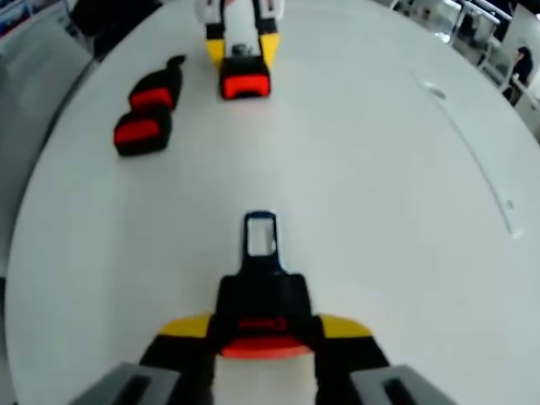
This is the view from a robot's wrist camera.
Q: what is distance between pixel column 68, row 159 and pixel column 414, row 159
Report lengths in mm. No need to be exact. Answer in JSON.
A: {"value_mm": 376}
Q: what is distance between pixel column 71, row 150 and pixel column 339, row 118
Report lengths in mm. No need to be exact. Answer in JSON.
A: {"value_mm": 302}
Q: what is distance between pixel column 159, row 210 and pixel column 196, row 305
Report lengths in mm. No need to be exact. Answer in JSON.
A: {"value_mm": 76}
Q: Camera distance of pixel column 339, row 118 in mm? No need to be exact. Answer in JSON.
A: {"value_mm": 222}
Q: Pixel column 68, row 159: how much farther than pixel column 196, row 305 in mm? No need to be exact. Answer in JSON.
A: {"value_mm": 57}
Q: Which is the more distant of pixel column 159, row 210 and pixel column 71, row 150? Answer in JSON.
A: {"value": "pixel column 71, row 150"}
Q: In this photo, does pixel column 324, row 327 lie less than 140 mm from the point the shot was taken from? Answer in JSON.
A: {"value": true}
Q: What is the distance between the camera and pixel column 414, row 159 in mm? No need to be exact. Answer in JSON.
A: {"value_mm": 204}
